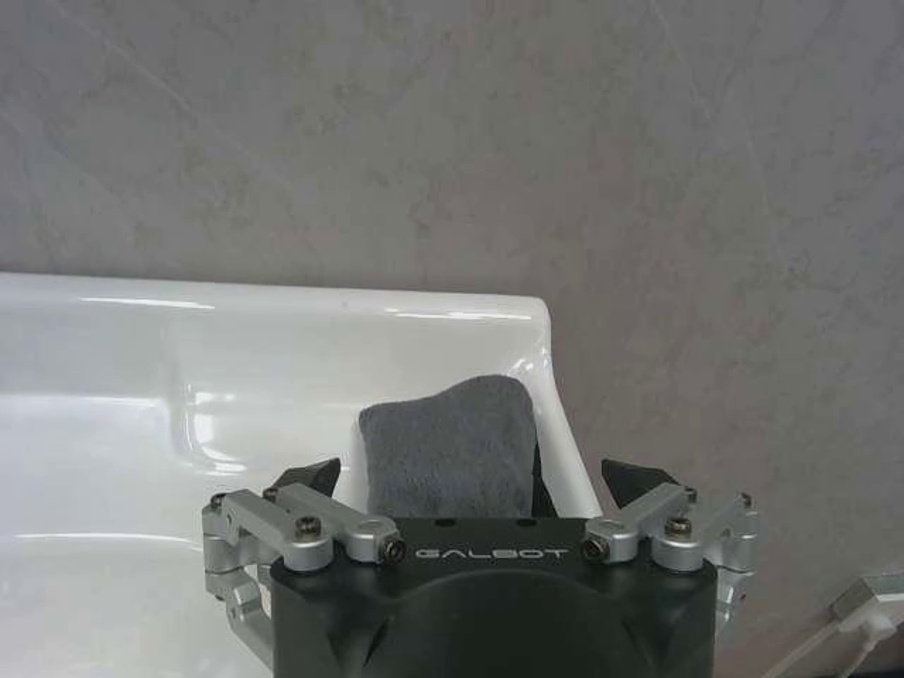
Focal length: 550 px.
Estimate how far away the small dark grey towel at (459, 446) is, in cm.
28.6
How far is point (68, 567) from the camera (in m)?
0.268
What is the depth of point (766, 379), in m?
0.452
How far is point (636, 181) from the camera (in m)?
0.327
